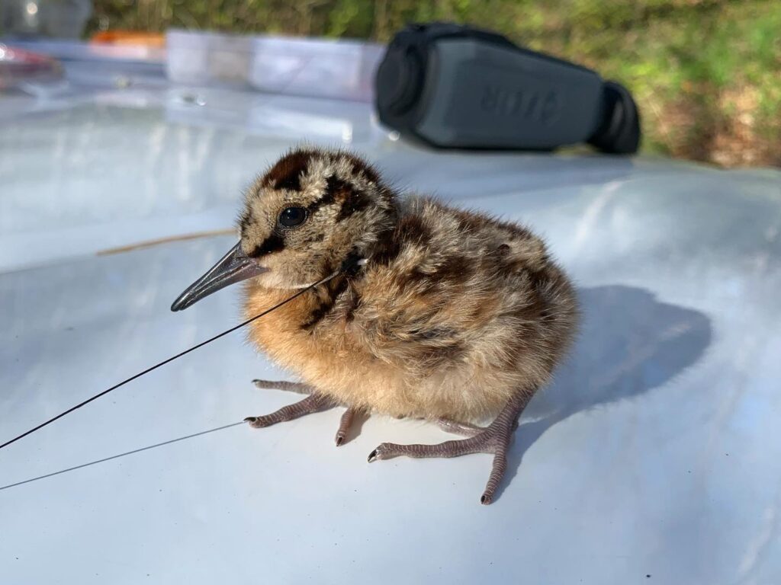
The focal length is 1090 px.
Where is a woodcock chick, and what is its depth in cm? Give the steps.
Location: (396, 304)
Edge pixels: (239, 223), (546, 382)
Size in the image = √((546 − 239)² + (382 − 223)²) = 346 px
Actual size ≈ 8.2 cm
Depth = focal length × actual size / size in the image = 1090 × 8.2 / 346 = 25.8 cm
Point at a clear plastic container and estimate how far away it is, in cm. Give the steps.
Location: (274, 63)
Edge pixels: (168, 55), (374, 71)
Size in the image = √((374 − 168)² + (71 − 55)²) = 207 px
Actual size ≈ 12.6 cm
Depth = focal length × actual size / size in the image = 1090 × 12.6 / 207 = 66.3 cm
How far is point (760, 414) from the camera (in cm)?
27.3
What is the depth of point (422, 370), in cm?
25.2
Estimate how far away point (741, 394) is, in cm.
28.2
